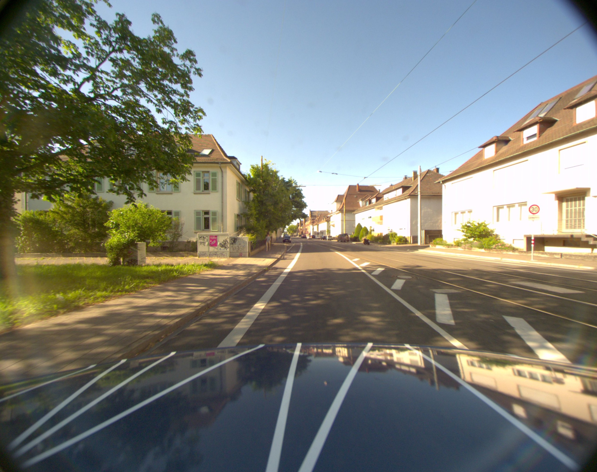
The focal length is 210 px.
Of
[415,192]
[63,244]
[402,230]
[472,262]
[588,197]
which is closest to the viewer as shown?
[472,262]

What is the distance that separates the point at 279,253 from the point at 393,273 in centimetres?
1205

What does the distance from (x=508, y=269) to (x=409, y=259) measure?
163 inches

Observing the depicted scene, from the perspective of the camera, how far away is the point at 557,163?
1389 centimetres

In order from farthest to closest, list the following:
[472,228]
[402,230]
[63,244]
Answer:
[402,230], [472,228], [63,244]

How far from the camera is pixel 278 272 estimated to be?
964 centimetres

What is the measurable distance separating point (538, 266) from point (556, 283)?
18.2ft

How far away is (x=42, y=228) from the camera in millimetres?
13863

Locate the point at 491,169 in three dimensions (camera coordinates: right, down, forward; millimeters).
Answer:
(16758, -6021, 18275)

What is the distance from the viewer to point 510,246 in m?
15.9

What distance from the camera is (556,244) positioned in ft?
45.8

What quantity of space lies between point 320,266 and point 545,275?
835 cm

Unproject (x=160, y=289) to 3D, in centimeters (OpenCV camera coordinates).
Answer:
(-408, 149, 617)

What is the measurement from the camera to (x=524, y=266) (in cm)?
1014

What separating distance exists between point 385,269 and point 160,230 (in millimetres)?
10094

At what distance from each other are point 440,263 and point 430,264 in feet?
2.42

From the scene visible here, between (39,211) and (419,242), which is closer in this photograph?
(39,211)

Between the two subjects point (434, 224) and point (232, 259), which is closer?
point (232, 259)

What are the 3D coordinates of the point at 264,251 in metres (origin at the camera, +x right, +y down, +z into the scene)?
(-3.44, 1.24, 20.52)

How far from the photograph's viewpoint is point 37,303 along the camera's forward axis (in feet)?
14.7

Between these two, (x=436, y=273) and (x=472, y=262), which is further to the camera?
(x=472, y=262)

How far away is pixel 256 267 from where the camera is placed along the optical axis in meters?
10.7

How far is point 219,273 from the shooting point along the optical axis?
8.78m
